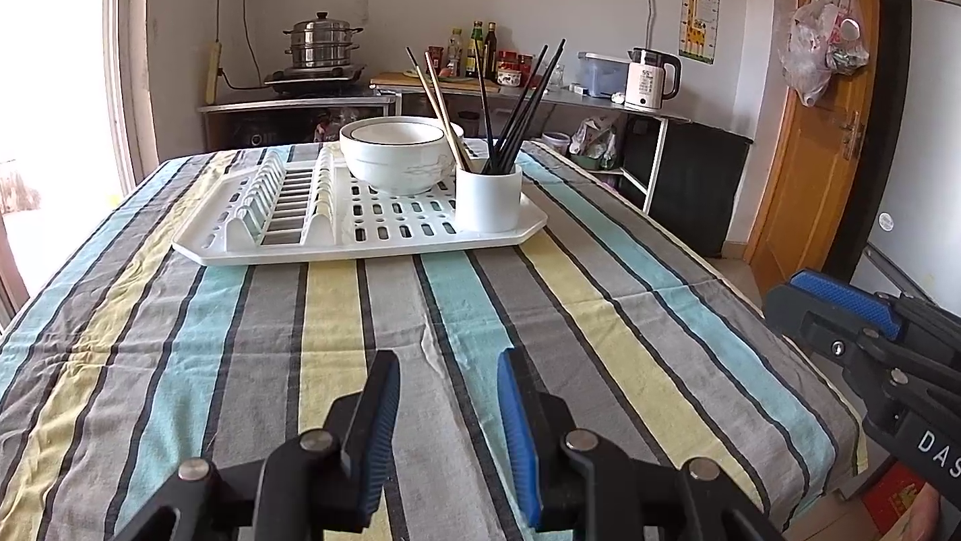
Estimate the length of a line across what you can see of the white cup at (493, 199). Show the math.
Physical size ≈ 6.4 cm
Edge pixels: (455, 198), (519, 200)
Size in pixels = √((519 - 455)² + (200 - 198)²) = 64 px
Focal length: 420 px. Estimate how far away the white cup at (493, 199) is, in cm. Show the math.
Depth = focal length × physical size / size in pixels = 420 × 6.4 / 64 = 42.0 cm
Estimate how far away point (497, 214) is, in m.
0.405
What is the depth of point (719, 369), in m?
0.262
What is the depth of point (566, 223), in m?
0.473
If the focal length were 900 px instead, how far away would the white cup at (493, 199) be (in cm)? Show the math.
Depth = focal length × physical size / size in pixels = 900 × 6.4 / 64 = 90.0 cm
